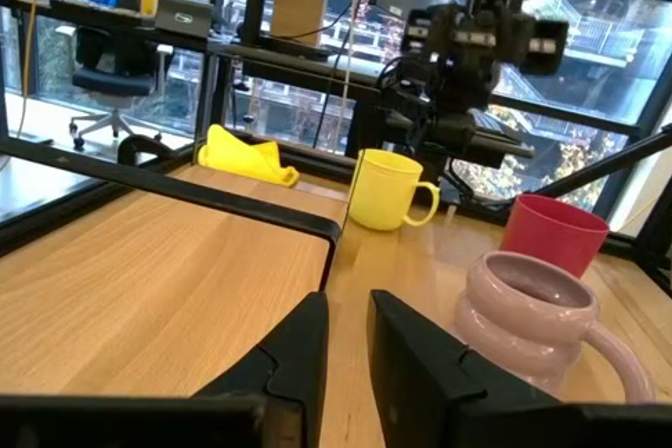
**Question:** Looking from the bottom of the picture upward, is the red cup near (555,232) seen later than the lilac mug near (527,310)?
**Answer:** Yes.

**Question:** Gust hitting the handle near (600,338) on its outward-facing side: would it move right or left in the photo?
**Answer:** Left.

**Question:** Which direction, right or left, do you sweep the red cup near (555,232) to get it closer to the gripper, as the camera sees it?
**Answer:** Left.

